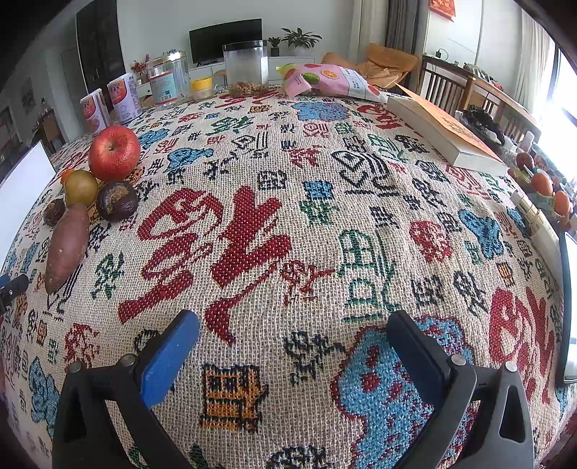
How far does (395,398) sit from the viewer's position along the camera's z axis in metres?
0.082

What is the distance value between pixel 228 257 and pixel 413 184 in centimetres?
16.5

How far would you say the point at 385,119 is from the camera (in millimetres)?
277

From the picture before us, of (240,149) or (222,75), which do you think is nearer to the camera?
(240,149)

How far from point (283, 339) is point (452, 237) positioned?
0.147 m

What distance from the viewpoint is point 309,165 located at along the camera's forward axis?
0.177 metres

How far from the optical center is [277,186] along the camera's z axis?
0.171m

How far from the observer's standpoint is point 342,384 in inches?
3.50

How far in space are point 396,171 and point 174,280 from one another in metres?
0.197

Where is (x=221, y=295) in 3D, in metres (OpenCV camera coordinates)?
(-0.039, 0.026, 0.117)

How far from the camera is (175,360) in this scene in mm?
76

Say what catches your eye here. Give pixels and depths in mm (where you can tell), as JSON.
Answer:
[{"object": "sweet potato", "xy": [67, 247]}, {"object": "apple", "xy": [114, 152], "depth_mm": 160}, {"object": "book", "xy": [444, 134], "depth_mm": 209}, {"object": "snack bag", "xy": [325, 81], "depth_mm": 300}, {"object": "dark passion fruit", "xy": [117, 206], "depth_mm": 142}]

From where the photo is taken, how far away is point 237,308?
0.370ft

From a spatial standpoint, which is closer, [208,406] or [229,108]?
[208,406]

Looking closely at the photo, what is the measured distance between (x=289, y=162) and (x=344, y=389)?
6.60 inches

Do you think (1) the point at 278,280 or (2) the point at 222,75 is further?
(2) the point at 222,75

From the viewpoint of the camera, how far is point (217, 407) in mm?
82

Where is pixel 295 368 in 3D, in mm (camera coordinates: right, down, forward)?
(2, 57, 95)
